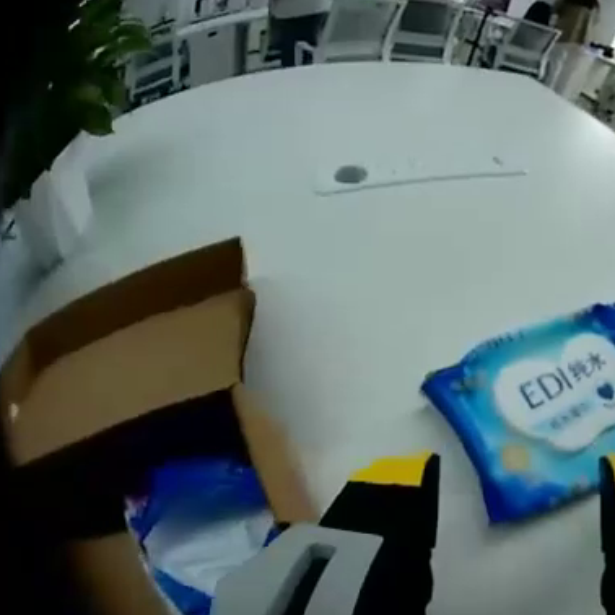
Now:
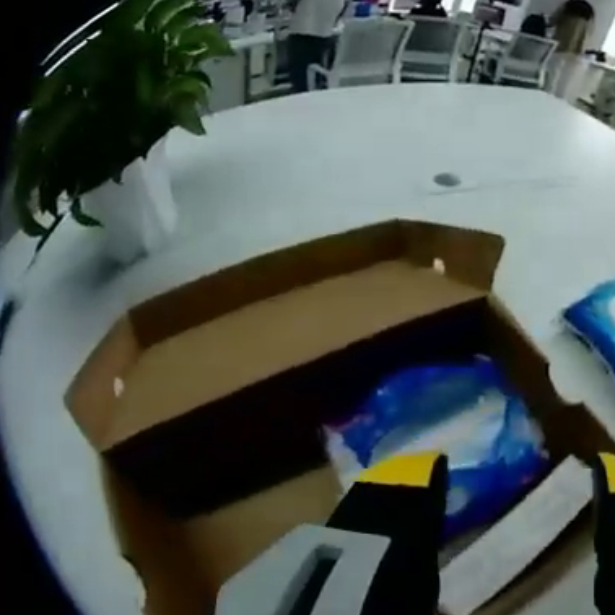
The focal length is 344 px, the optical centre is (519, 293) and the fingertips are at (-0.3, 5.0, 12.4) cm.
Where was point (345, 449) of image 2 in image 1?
[132, 527]
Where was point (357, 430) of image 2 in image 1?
[142, 511]
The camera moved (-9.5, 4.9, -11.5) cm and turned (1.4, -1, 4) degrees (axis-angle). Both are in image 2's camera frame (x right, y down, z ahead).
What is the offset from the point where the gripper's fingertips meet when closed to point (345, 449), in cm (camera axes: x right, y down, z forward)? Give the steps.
Same point in image 1: (132, 527)
Lens distortion: too large to triangulate
Depth ≈ 16.8 cm
Right of the camera ≈ -10.2 cm
Down from the camera ≈ 9.1 cm
Offset = (right, down, depth) - fingertips = (-10.2, 9.1, 16.8) - (-0.3, 5.0, 12.4) = (-9.9, 4.1, 4.4) cm
Is that point where the fingertips would close? no
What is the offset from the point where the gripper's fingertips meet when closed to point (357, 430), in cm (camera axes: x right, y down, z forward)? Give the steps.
Same point in image 1: (142, 511)
Lens distortion: too large to triangulate
Depth ≈ 17.5 cm
Right of the camera ≈ -9.6 cm
Down from the camera ≈ 8.0 cm
Offset = (right, down, depth) - fingertips = (-9.6, 8.0, 17.5) - (-0.3, 5.0, 12.4) = (-9.3, 3.0, 5.1) cm
Is that point where the fingertips would close? no
